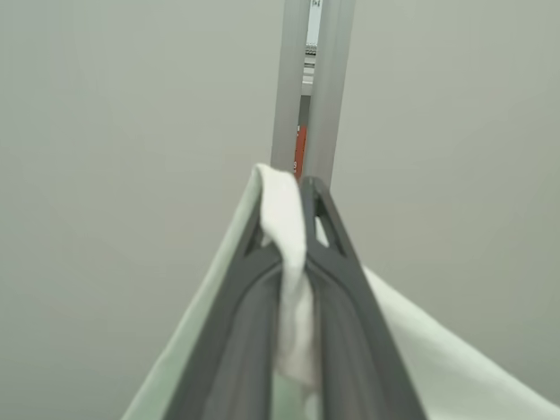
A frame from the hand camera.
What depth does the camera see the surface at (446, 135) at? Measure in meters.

About 0.590 meters.

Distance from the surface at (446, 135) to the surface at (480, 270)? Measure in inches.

Looks like 9.0 inches.

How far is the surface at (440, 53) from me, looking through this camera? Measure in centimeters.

It's 55.1 centimeters away.

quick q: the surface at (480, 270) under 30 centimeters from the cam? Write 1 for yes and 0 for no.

0

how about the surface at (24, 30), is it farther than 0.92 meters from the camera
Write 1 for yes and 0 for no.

0

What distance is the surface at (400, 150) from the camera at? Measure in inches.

Approximately 22.7 inches.

